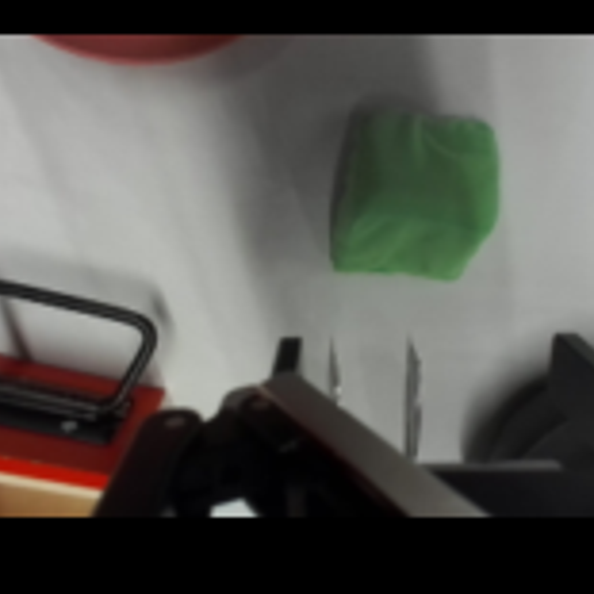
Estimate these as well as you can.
Find the depth of the point at (258, 289). In millimetres, please. Reply in plain English.
I'd say 290 millimeters.
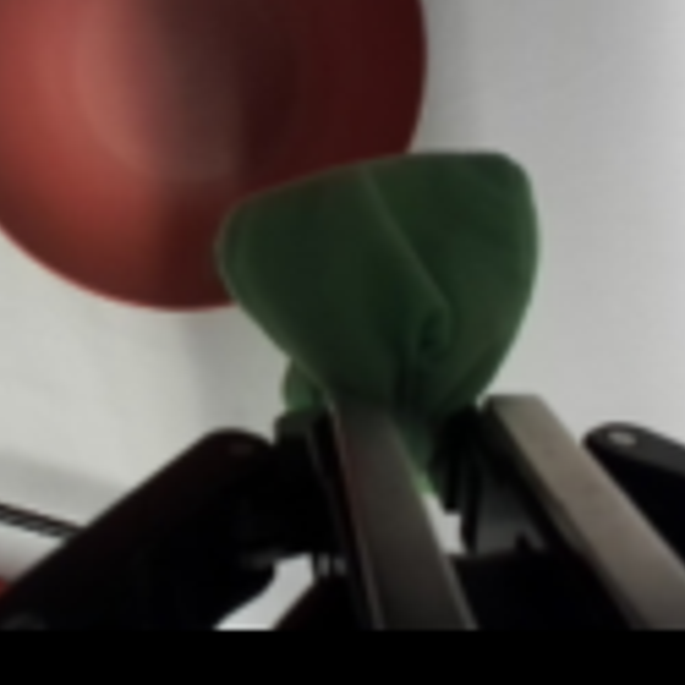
Find the depth of the point at (649, 30). In millimetres, please. Reply in plain English.
I'd say 294 millimeters.
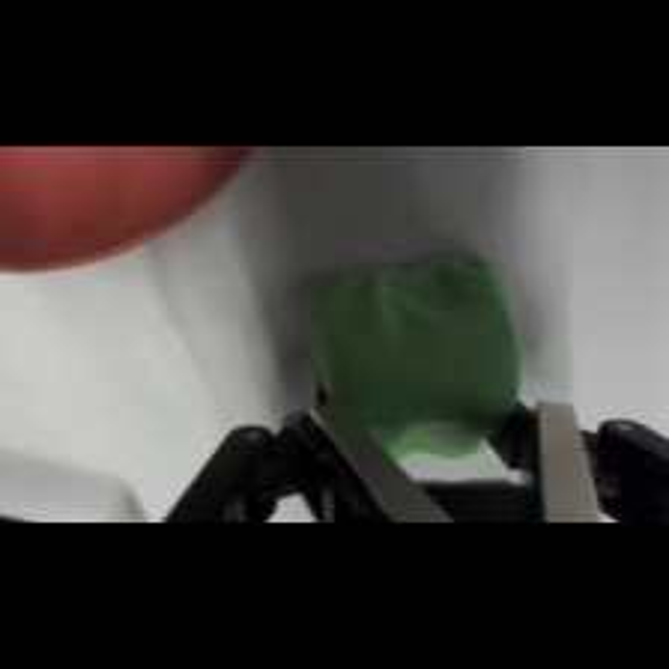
Find the depth of the point at (374, 207). In millimetres, please. Reply in plain English.
I'd say 143 millimeters.
